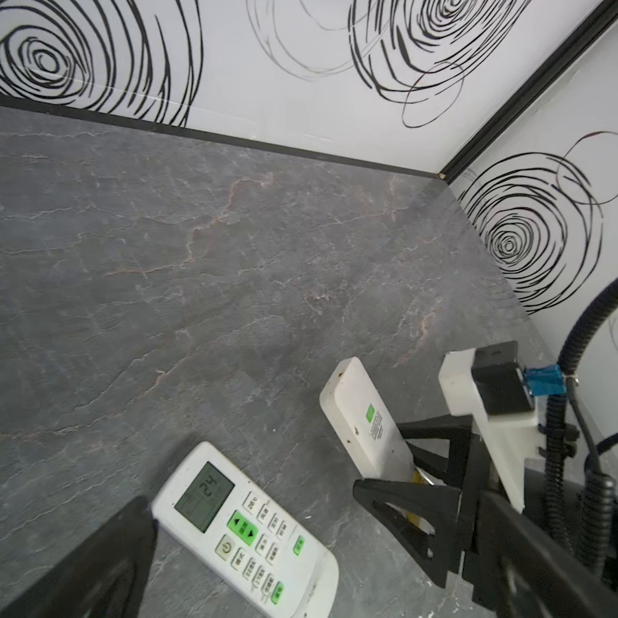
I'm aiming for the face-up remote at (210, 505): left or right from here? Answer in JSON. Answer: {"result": "left"}
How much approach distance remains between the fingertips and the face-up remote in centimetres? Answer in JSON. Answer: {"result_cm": 10}
